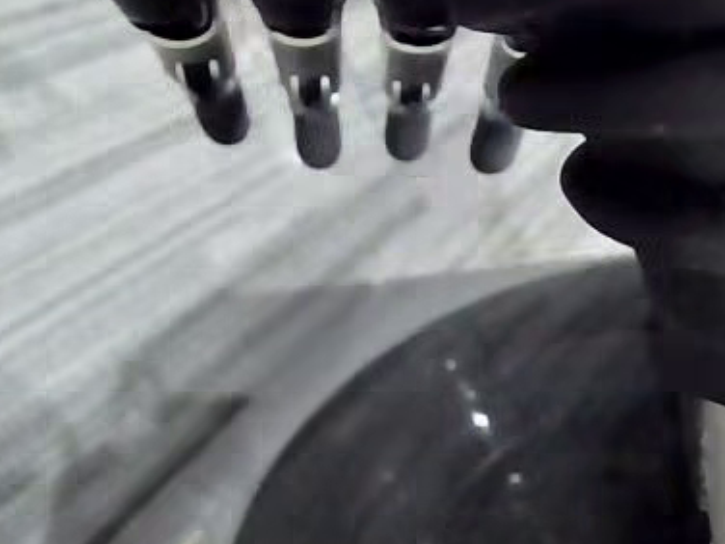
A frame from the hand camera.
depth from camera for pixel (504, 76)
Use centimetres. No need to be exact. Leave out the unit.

8

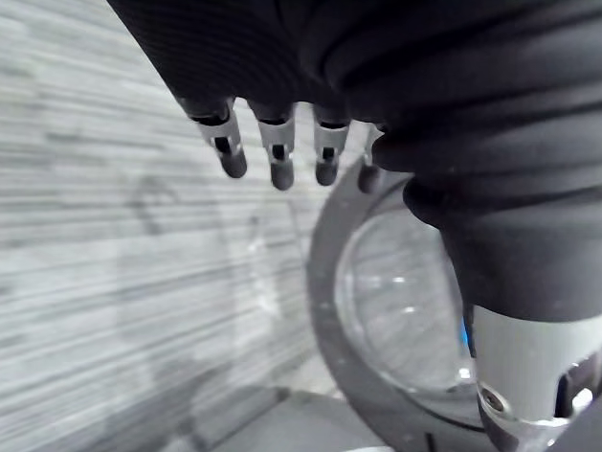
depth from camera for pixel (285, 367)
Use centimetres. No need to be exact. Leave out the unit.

71

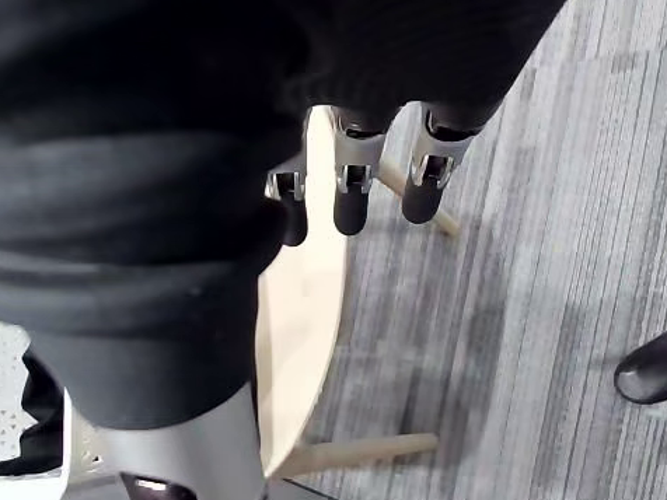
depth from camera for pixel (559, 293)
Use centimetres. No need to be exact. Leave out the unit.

60

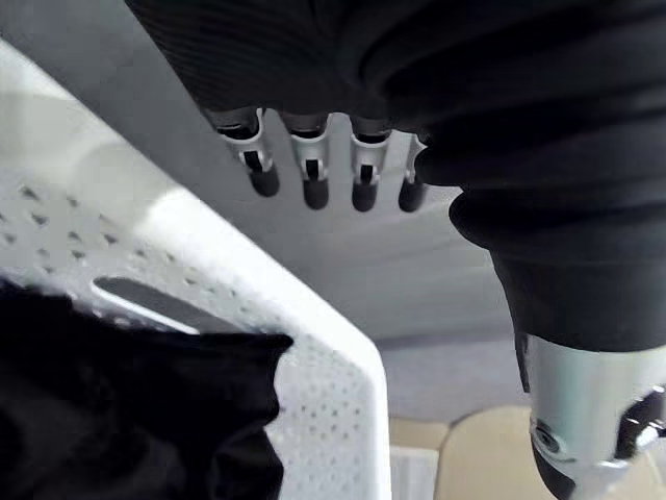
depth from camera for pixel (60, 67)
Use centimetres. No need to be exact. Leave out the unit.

20

